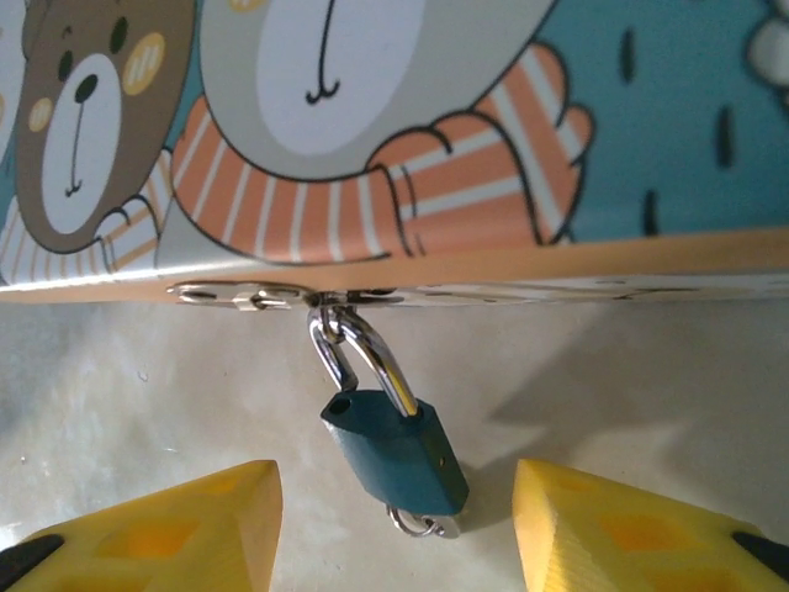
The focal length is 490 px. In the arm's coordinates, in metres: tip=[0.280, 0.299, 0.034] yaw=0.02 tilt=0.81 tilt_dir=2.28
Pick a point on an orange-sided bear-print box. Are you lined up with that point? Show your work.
Orange-sided bear-print box: pixel (406, 135)
Going straight down, the gripper lands at: (398, 484)
Gap right in the picture ≈ 0.033 m
Gap up in the picture ≈ 0.040 m
Picture right, in the arm's axes = (cos(yaw), sin(yaw)) = (cos(0.02), sin(0.02)) = (1.000, 0.020)
Picture up, in the arm's axes = (-sin(yaw), cos(yaw)) = (-0.020, 1.000)
Move = gap right · picture right + gap up · picture up = 0.033 · (1.000, 0.020) + 0.040 · (-0.020, 1.000) = (0.032, 0.041) m
Goal = tip + move = (0.280, 0.299) + (0.032, 0.041) = (0.312, 0.340) m
Length of the move = √(0.032² + 0.041²) = 0.052 m
Lined up (within 0.02 m)? 0.052 ≥ 0.02, so no
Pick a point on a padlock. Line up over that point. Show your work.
Padlock: pixel (398, 450)
Going straight down, the gripper lands at: (398, 484)
Gap right in the picture ≈ 0.007 m
Gap up in the picture ≈ 0.008 m
Picture right, in the arm's axes = (cos(yaw), sin(yaw)) = (cos(0.02), sin(0.02)) = (1.000, 0.020)
Picture up, in the arm's axes = (-sin(yaw), cos(yaw)) = (-0.020, 1.000)
Move = gap right · picture right + gap up · picture up = 0.007 · (1.000, 0.020) + 0.008 · (-0.020, 1.000) = (0.007, 0.008) m
Goal = tip + move = (0.280, 0.299) + (0.007, 0.008) = (0.287, 0.307) m
Length of the move = √(0.007² + 0.008²) = 0.011 m
Lined up before moving (within 0.02 m)? 0.011 < 0.02, so yes
